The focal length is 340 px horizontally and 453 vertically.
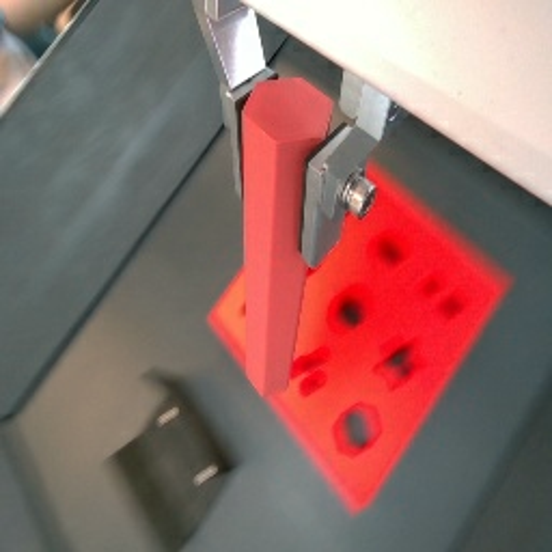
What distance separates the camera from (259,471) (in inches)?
15.87

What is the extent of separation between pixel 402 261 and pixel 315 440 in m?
0.175

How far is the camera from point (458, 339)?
34.0 centimetres

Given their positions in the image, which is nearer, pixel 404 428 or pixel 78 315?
pixel 404 428

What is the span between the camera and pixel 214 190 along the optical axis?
512 millimetres

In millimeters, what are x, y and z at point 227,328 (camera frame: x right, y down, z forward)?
(-51, 47, 402)

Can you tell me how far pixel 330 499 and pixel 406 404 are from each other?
4.80 inches

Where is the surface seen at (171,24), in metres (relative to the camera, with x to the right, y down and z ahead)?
(-0.143, -0.275, 0.486)

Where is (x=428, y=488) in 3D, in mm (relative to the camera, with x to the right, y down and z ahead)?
(170, 172, 359)

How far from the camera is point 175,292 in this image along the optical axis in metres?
0.487

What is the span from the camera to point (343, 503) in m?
0.374

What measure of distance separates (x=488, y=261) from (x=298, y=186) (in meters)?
0.370

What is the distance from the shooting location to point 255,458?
1.338ft

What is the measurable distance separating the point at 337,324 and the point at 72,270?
387 mm

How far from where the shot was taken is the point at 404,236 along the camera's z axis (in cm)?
37.8

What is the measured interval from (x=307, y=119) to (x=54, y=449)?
1.732ft

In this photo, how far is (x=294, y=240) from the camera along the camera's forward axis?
0.463ft

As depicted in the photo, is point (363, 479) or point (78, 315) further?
point (78, 315)

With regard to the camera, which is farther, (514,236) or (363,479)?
(514,236)

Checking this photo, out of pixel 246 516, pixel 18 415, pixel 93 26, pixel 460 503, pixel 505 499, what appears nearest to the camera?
pixel 505 499

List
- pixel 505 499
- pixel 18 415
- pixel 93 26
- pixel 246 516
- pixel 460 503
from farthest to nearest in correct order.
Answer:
pixel 18 415 > pixel 93 26 > pixel 246 516 > pixel 460 503 > pixel 505 499

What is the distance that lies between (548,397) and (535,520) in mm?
97

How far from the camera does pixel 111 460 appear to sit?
410mm
